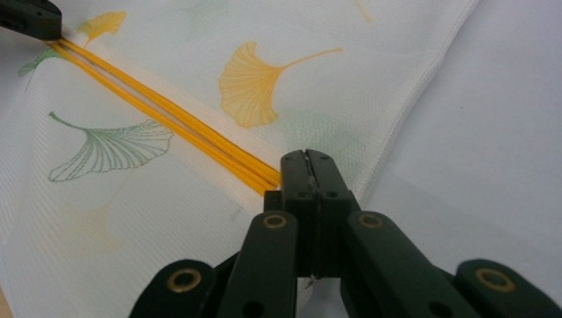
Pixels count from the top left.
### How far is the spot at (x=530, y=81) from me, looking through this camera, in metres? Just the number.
0.105

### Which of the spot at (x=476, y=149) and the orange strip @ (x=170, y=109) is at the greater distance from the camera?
orange strip @ (x=170, y=109)

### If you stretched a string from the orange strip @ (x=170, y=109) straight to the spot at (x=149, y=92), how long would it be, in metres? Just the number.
0.022

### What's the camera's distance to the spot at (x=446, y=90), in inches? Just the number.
4.4

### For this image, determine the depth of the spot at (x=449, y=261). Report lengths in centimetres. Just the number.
8.9

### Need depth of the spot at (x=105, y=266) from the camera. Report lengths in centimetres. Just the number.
10.8

